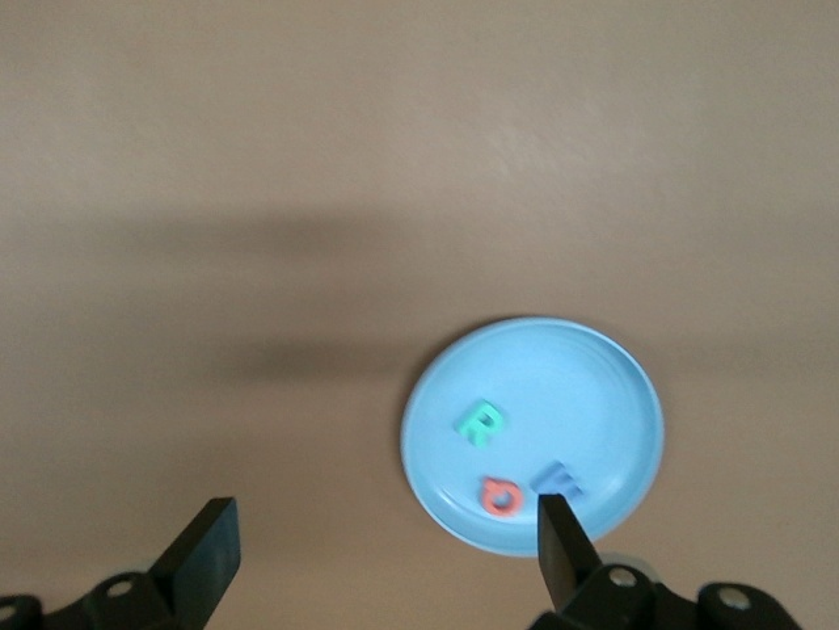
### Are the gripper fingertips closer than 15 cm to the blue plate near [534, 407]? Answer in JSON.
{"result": false}

